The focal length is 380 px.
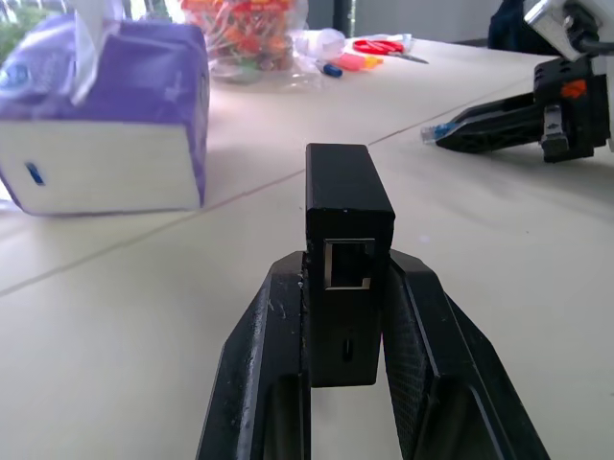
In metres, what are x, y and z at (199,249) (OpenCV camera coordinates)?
(-0.055, 0.009, 0.190)

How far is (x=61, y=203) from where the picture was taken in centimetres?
20.0

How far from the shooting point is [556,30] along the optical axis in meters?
0.22

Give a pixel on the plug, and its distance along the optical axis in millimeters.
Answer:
[432, 132], 310 millimeters

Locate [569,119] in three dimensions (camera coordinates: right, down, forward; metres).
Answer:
(0.168, -0.073, 0.241)

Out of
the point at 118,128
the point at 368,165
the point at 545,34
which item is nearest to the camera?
the point at 368,165

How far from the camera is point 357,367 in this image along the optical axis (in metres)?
0.10

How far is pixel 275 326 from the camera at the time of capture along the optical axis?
6.5 centimetres

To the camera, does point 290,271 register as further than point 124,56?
No

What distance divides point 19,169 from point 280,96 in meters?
0.28

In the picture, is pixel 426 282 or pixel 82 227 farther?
pixel 82 227

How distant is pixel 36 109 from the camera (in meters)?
0.17

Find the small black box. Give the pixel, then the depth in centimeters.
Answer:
(346, 206), 8.0 centimeters

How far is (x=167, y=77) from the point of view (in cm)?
19.9

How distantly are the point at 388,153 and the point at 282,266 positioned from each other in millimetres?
224

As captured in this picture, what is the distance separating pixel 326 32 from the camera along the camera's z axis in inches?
19.62

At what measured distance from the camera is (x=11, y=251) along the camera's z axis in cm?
18.2

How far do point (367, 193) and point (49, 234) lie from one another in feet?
0.60

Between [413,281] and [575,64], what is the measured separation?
24.4 centimetres
